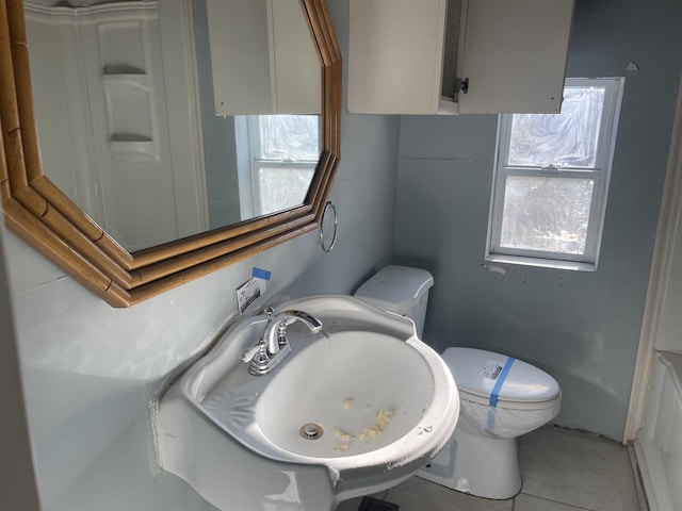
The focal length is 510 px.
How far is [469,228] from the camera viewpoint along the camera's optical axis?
2316 mm

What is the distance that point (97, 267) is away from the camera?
74 centimetres

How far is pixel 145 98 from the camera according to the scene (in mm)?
840

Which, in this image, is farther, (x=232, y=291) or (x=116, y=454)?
(x=232, y=291)

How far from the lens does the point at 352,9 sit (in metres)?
1.50

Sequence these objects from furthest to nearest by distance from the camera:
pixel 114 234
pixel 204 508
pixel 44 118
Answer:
pixel 204 508 > pixel 114 234 > pixel 44 118

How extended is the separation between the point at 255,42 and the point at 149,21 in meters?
0.38

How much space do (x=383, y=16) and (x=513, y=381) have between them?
136cm

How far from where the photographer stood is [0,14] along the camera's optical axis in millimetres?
583

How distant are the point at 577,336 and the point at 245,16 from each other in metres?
1.91

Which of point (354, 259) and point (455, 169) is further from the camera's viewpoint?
point (455, 169)

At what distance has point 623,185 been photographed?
2.04m

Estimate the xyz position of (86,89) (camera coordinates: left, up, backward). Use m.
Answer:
(0.37, 0.24, -0.73)

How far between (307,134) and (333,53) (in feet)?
0.82

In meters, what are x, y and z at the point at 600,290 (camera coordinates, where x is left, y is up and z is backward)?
(-1.11, -0.15, -2.18)

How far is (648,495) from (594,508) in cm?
23

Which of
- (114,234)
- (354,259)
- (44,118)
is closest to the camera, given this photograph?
(44,118)

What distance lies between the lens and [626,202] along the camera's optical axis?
2.05 m

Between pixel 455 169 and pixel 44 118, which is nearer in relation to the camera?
pixel 44 118

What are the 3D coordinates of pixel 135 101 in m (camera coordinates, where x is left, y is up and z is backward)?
(0.33, 0.25, -0.82)

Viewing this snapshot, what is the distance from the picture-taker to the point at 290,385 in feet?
3.71

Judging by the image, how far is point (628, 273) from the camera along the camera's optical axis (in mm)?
2117

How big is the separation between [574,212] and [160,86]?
194 cm
